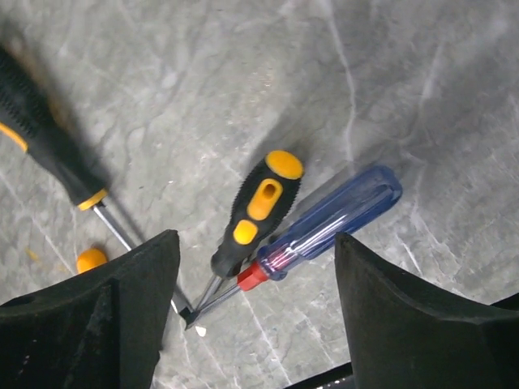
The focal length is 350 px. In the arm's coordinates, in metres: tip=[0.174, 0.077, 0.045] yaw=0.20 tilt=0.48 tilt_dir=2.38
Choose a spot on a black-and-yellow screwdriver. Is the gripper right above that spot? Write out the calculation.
Black-and-yellow screwdriver: at (258, 204)
Spot straight below the gripper: (266, 218)
Gap right in the picture ≈ -0.004 m
Gap up in the picture ≈ 0.008 m
Picture right, in the arm's axes = (cos(yaw), sin(yaw)) = (cos(0.20), sin(0.20)) = (0.980, 0.199)
Picture up, in the arm's axes = (-sin(yaw), cos(yaw)) = (-0.199, 0.980)
Move = gap right × picture right + gap up × picture up = -0.004 × (0.980, 0.199) + 0.008 × (-0.199, 0.980) = (-0.006, 0.007) m
Goal = tip + move = (0.174, 0.077) + (-0.006, 0.007) = (0.168, 0.084) m
Length of the move = √((-0.006)² + 0.007²) = 0.009 m
Lined up (within 0.02 m)? 0.009 < 0.02, so yes
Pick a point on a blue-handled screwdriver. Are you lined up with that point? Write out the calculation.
Blue-handled screwdriver: at (334, 212)
Spot straight below the gripper: (266, 218)
Gap right in the picture ≈ 0.030 m
Gap up in the picture ≈ 0.003 m
Picture right, in the arm's axes = (cos(yaw), sin(yaw)) = (cos(0.20), sin(0.20)) = (0.980, 0.199)
Picture up, in the arm's axes = (-sin(yaw), cos(yaw)) = (-0.199, 0.980)
Move = gap right × picture right + gap up × picture up = 0.030 × (0.980, 0.199) + 0.003 × (-0.199, 0.980) = (0.029, 0.009) m
Goal = tip + move = (0.174, 0.077) + (0.029, 0.009) = (0.203, 0.086) m
Length of the move = √(0.029² + 0.009²) = 0.030 m
Lined up (within 0.02 m)? 0.030 ≥ 0.02, so no
